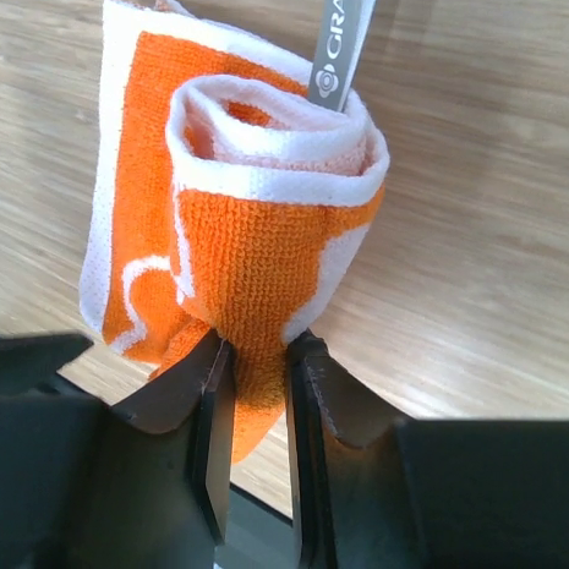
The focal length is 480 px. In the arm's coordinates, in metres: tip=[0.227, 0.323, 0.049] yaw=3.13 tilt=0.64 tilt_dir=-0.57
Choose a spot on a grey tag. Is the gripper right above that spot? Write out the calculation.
Grey tag: pixel (350, 0)
Spot straight below the gripper: (316, 279)
Gap right in the picture ~ 0.011 m
Gap up in the picture ~ 0.089 m
Picture right, in the arm's axes = (cos(yaw), sin(yaw)) = (cos(3.13), sin(3.13)) = (-1.000, 0.012)
Picture up, in the arm's axes = (-sin(yaw), cos(yaw)) = (-0.012, -1.000)
Move = gap right * picture right + gap up * picture up = 0.011 * (-1.000, 0.012) + 0.089 * (-0.012, -1.000) = (-0.012, -0.089) m
Goal = tip + move = (0.227, 0.323) + (-0.012, -0.089) = (0.215, 0.234) m
Distance to move = sqrt((-0.012)**2 + (-0.089)**2) = 0.090 m
Lined up (within 0.02 m)? 0.090 >= 0.02, so no
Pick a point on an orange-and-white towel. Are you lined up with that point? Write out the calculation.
Orange-and-white towel: pixel (239, 190)
Spot straight below the gripper: (316, 279)
Gap right in the picture ~ 0.008 m (measured in the arm's xy plane; from this camera angle, the point appears left of the landing spot)
Gap up in the picture ~ 0.055 m
Picture right, in the arm's axes = (cos(yaw), sin(yaw)) = (cos(3.13), sin(3.13)) = (-1.000, 0.012)
Picture up, in the arm's axes = (-sin(yaw), cos(yaw)) = (-0.012, -1.000)
Move = gap right * picture right + gap up * picture up = 0.008 * (-1.000, 0.012) + 0.055 * (-0.012, -1.000) = (-0.009, -0.055) m
Goal = tip + move = (0.227, 0.323) + (-0.009, -0.055) = (0.218, 0.268) m
Distance to move = sqrt((-0.009)**2 + (-0.055)**2) = 0.056 m
Lined up (within 0.02 m)? 0.056 >= 0.02, so no
